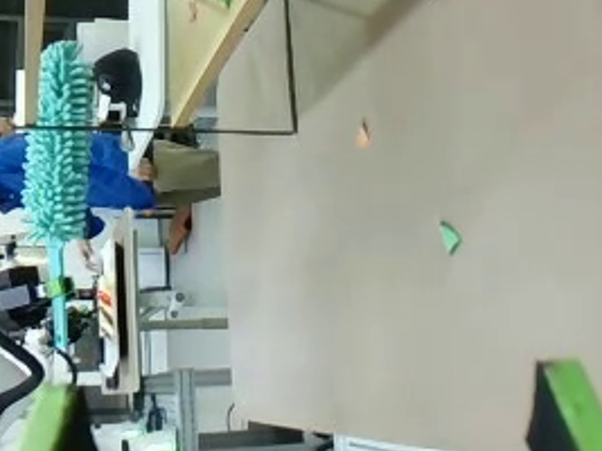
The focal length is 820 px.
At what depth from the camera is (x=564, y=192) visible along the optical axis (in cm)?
51.9

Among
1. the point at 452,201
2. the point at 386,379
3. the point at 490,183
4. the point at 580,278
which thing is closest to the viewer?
the point at 580,278

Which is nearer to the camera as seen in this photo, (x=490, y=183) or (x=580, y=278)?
(x=580, y=278)

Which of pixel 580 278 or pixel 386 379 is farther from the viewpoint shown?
pixel 386 379

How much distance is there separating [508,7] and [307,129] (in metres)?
0.44

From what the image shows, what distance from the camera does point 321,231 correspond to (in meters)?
0.95

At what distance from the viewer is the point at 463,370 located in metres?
0.65

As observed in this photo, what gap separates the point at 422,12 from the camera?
0.70 meters

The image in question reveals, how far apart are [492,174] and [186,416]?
2.00 meters

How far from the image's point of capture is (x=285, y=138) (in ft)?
3.49

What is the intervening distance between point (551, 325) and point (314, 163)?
48.0cm

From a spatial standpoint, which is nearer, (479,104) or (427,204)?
(479,104)

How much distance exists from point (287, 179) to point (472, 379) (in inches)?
19.53

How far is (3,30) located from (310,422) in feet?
15.72

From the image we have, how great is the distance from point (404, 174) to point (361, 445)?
1.922ft

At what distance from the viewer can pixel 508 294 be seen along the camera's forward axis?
0.59 m

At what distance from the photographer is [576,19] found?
1.628 ft

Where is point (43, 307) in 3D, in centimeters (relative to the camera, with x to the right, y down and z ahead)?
(-38.2, 12.6, 116.4)

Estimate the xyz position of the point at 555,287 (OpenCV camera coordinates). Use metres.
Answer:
(0.173, 0.044, 0.532)

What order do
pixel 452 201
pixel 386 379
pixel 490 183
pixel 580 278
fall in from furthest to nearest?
pixel 386 379 > pixel 452 201 > pixel 490 183 > pixel 580 278

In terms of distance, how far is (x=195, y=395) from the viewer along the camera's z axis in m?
2.66

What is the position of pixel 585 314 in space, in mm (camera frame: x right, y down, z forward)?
(183, 59, 500)

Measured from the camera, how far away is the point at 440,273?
682 mm
